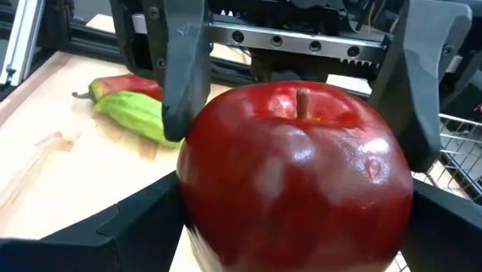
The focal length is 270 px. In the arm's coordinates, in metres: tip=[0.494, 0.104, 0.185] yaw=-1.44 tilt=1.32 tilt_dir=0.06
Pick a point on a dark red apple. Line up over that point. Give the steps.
Dark red apple: at (295, 173)
Going straight down, the gripper lands at: (291, 183)
Error right in the image ≈ -0.013 m
Error up in the image ≈ -0.030 m, after correcting for the viewing angle (in raw pixels, the point is above the landing spot)
Image right, in the arm's axes = (cos(yaw), sin(yaw)) = (cos(-1.44), sin(-1.44)) = (0.130, -0.991)
Image up, in the arm's axes = (-sin(yaw), cos(yaw)) = (0.991, 0.130)
Move = error right × image right + error up × image up = -0.013 × (0.130, -0.991) + (-0.030) × (0.991, 0.130) = (-0.031, 0.009) m
New position = tip + move = (0.494, 0.104) + (-0.031, 0.009) = (0.463, 0.113) m
Length of the move = √((-0.031)² + 0.009²) = 0.032 m
Already lined up (within 0.02 m)? 0.032 ≥ 0.02, so no
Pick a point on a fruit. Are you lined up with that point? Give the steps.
Fruit: at (131, 108)
Going straight down, the gripper lands at: (291, 183)
Error right in the image ≈ -0.145 m
Error up in the image ≈ 0.212 m
Image right, in the arm's axes = (cos(yaw), sin(yaw)) = (cos(-1.44), sin(-1.44)) = (0.130, -0.991)
Image up, in the arm's axes = (-sin(yaw), cos(yaw)) = (0.991, 0.130)
Move = error right × image right + error up × image up = -0.145 × (0.130, -0.991) + 0.212 × (0.991, 0.130) = (0.191, 0.171) m
New position = tip + move = (0.494, 0.104) + (0.191, 0.171) = (0.685, 0.275) m
Length of the move = √(0.191² + 0.171²) = 0.256 m
Lined up (within 0.02 m)? 0.256 ≥ 0.02, so no
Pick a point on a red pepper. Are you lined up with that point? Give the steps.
Red pepper: at (106, 85)
Going straight down, the gripper lands at: (291, 183)
Error right in the image ≈ -0.194 m
Error up in the image ≈ 0.253 m
Image right, in the arm's axes = (cos(yaw), sin(yaw)) = (cos(-1.44), sin(-1.44)) = (0.130, -0.991)
Image up, in the arm's axes = (-sin(yaw), cos(yaw)) = (0.991, 0.130)
Move = error right × image right + error up × image up = -0.194 × (0.130, -0.991) + 0.253 × (0.991, 0.130) = (0.226, 0.225) m
New position = tip + move = (0.494, 0.104) + (0.226, 0.225) = (0.720, 0.329) m
Length of the move = √(0.226² + 0.225²) = 0.319 m
Lined up (within 0.02 m)? 0.319 ≥ 0.02, so no
